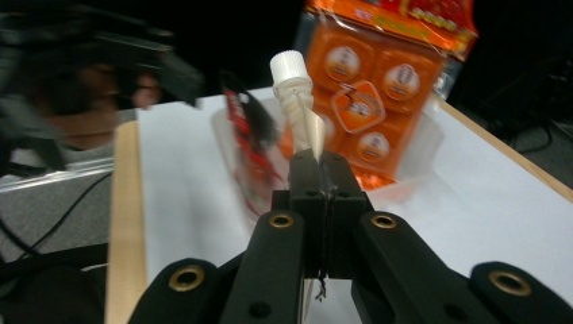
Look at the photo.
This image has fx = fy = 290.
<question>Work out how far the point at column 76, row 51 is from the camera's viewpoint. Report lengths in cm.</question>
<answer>18.8cm</answer>
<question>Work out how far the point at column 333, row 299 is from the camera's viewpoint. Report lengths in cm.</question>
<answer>27.4cm</answer>
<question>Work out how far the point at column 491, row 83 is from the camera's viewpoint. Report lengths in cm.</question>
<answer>129.4cm</answer>
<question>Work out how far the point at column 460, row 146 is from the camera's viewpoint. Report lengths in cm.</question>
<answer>44.6cm</answer>
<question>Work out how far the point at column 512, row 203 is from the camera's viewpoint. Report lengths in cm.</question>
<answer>36.6cm</answer>
